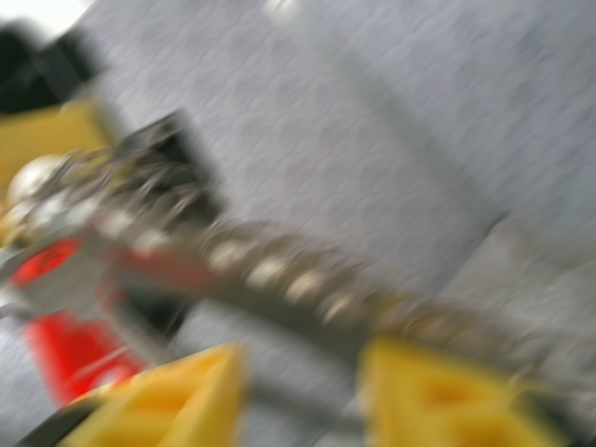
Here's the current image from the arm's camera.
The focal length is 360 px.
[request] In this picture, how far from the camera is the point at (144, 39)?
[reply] 70.7 cm.
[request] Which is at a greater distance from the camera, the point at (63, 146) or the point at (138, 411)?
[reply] The point at (63, 146).
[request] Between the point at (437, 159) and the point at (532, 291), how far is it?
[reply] 34.6 cm.
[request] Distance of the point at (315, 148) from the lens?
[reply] 80.1 cm.
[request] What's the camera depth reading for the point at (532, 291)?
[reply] 64.6 cm.
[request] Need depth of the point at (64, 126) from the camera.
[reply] 12.1 cm.
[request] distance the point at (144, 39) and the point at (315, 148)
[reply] 40.2 cm.
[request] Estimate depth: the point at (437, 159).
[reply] 83.8 cm.
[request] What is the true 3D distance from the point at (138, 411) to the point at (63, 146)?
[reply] 9.2 cm.
